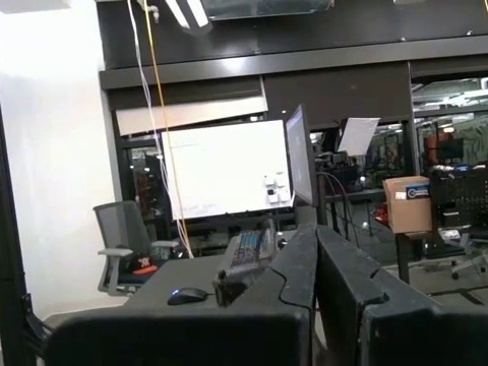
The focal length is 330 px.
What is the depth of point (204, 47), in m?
3.365
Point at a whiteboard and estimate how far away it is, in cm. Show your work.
Location: (234, 154)
Opposite edges: (222, 126), (232, 213)
Apparent size = sqrt((232 - 222)^2 + (213 - 126)^2) = 88 px
Actual size ≈ 85.2 cm
Distance from the camera = focal length * actual size / apparent size = 330 * 85.2 / 88 = 319.5 cm
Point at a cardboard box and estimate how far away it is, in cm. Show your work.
Location: (408, 188)
Opposite edges: (405, 177), (410, 232)
Apparent size = sqrt((410 - 405)^2 + (232 - 177)^2) = 55 px
Actual size ≈ 38.6 cm
Distance from the camera = focal length * actual size / apparent size = 330 * 38.6 / 55 = 231.6 cm
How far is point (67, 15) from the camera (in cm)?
319.1
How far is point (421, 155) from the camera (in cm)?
354.1
